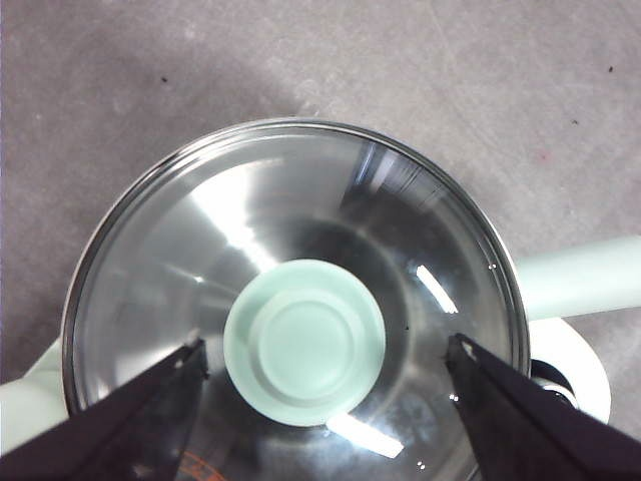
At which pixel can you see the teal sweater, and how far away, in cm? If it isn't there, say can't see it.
can't see it
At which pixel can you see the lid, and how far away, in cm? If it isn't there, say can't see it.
x=301, y=342, 11.6 centimeters
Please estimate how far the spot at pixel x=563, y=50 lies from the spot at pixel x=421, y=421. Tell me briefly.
Going straight from the spot at pixel x=563, y=50 to the spot at pixel x=421, y=421 covers 30.8 centimeters.
